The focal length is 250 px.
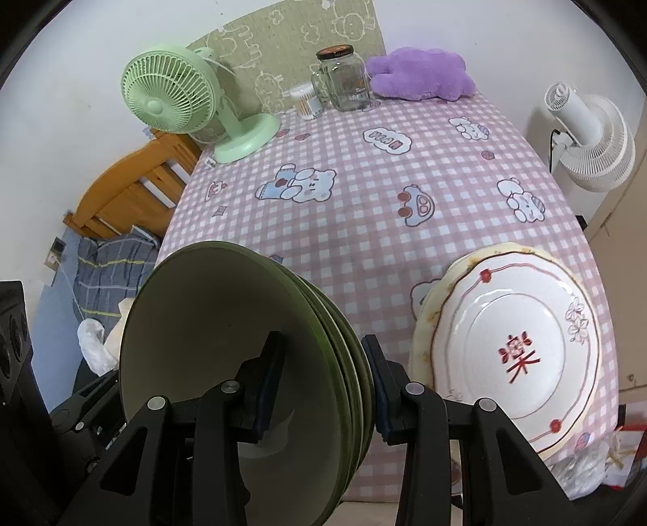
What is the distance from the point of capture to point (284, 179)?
383 millimetres

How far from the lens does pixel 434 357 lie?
16.7 centimetres

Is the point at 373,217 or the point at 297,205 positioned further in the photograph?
the point at 297,205

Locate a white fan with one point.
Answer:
[590,141]

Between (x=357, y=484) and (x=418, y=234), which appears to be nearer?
(x=357, y=484)

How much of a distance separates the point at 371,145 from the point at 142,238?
0.98 meters

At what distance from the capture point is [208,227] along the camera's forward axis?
0.39m

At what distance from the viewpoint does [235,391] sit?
73 millimetres

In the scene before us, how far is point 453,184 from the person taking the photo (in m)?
0.28

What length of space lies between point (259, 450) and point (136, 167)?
0.88 metres

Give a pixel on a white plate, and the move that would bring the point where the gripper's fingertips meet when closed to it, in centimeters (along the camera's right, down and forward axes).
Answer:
(510, 347), offset (16.6, 2.5, 3.7)

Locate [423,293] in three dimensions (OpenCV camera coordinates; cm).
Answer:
(10.5, 1.7, 24.1)

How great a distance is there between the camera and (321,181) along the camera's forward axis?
13.99 inches

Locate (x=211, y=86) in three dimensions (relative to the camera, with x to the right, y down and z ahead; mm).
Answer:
(-179, -310, 287)

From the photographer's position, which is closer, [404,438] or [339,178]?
[404,438]

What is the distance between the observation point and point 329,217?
319 mm

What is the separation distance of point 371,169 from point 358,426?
34.4 cm

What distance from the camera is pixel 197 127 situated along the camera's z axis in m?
0.38

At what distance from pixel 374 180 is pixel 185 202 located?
0.39 metres
